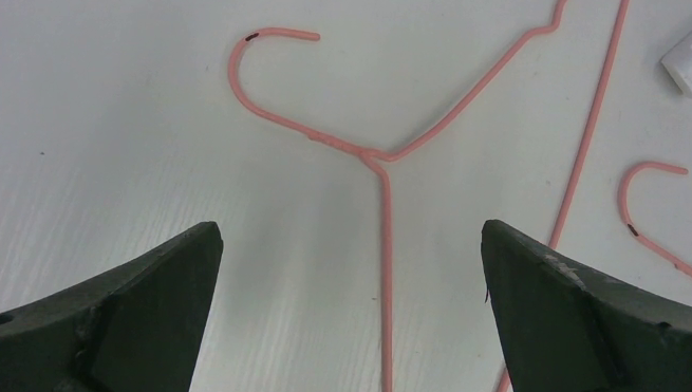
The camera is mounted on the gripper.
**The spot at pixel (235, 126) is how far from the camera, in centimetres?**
Roughly 24.8 cm from the viewpoint.

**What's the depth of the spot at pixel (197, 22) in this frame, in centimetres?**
The depth is 25.0 cm.

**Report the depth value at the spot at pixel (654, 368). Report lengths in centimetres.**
Roughly 6.4 cm.

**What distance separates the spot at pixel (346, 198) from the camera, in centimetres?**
About 25.4 cm.

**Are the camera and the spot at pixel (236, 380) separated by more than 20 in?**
Nope.

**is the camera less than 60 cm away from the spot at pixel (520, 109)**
Yep.

